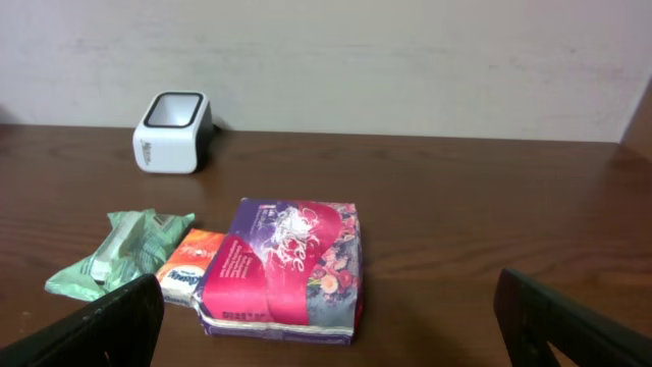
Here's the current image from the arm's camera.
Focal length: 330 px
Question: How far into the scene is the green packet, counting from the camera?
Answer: 286 mm.

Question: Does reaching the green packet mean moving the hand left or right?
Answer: Left.

